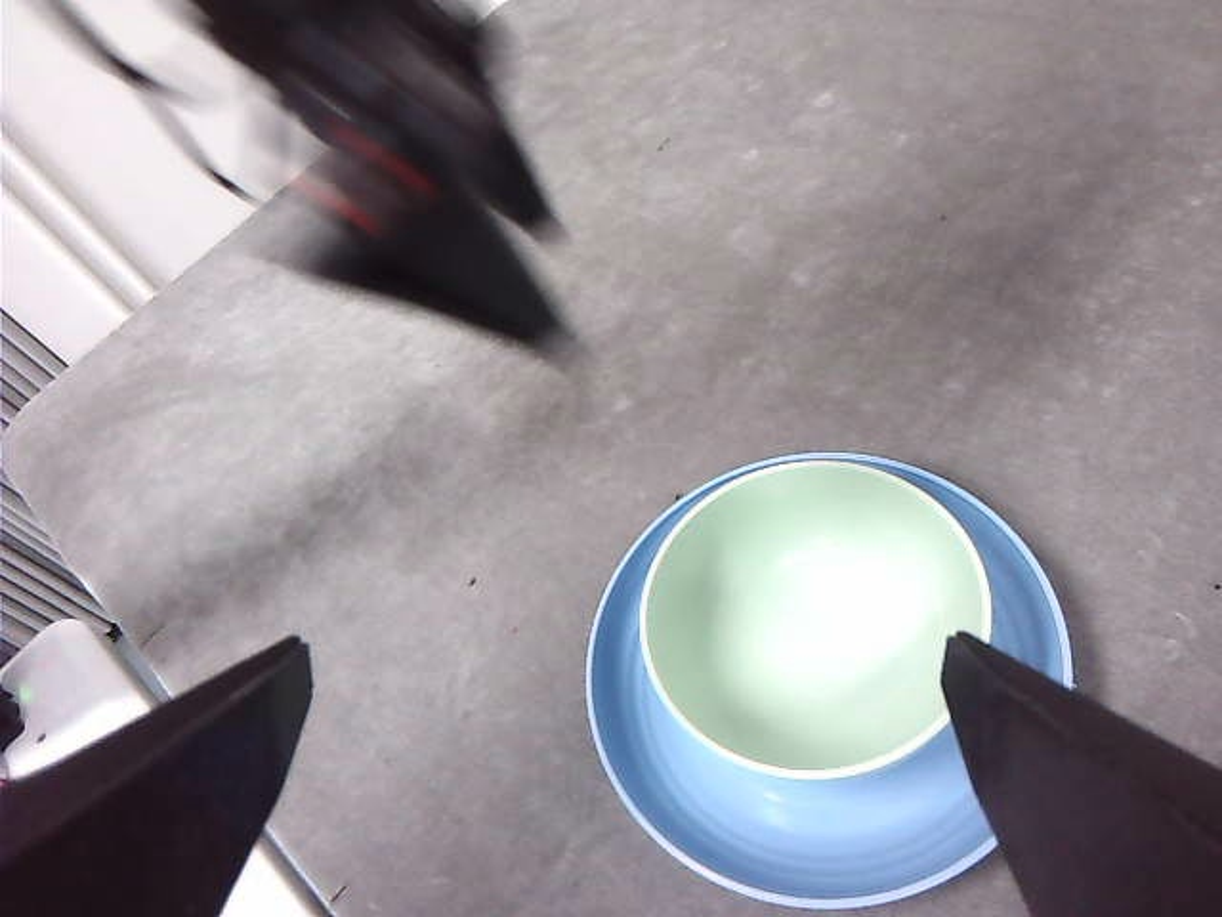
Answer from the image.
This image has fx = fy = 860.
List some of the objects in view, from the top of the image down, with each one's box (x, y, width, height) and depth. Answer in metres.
blue plate: [586, 453, 485, 456], 0.332 m
light green bowl: [640, 460, 351, 318], 0.390 m

